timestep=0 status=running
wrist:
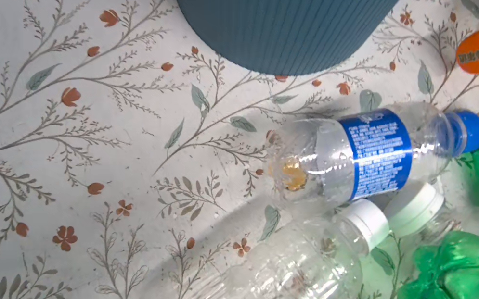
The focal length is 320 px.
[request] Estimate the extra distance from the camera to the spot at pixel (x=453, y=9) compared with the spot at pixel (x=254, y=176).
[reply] Approx. 7.5 cm.
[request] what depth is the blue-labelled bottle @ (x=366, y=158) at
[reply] Approx. 21.0 cm.
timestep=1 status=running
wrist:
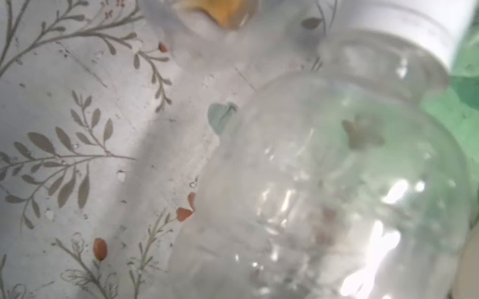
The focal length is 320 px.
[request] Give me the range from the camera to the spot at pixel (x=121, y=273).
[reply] Approx. 11.8 cm.
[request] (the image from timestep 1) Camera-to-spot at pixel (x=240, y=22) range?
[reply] Approx. 12.2 cm.
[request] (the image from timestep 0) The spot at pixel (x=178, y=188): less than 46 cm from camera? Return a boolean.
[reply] True
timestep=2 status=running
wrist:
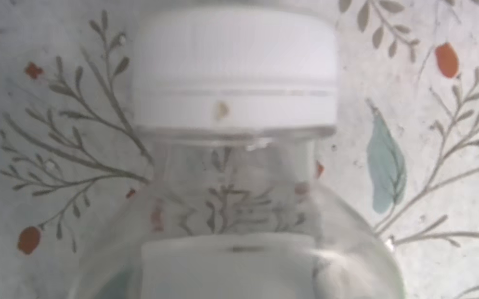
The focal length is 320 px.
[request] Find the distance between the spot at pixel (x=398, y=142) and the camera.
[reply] Approx. 9.9 cm.
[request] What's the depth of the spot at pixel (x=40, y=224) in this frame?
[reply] Approx. 9.0 cm.
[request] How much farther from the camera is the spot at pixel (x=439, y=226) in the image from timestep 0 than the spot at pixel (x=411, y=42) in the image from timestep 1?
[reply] 15.7 cm.
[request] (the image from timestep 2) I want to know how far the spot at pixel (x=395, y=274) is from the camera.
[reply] Approx. 10.4 cm.
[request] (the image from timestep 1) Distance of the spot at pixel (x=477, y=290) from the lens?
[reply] Approx. 9.7 cm.
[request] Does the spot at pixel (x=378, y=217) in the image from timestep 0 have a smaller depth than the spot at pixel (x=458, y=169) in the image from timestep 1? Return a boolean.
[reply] False
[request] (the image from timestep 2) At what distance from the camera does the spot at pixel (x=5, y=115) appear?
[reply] Approx. 8.6 cm.
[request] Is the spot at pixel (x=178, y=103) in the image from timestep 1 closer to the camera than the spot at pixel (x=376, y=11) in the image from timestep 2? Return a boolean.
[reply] False
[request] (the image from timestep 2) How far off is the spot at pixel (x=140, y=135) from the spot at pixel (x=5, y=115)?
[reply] Approx. 3.5 cm.
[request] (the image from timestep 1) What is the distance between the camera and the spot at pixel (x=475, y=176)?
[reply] Approx. 11.6 cm.
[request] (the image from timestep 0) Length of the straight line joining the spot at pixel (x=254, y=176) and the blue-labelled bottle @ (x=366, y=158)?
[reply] Approx. 8.5 cm.
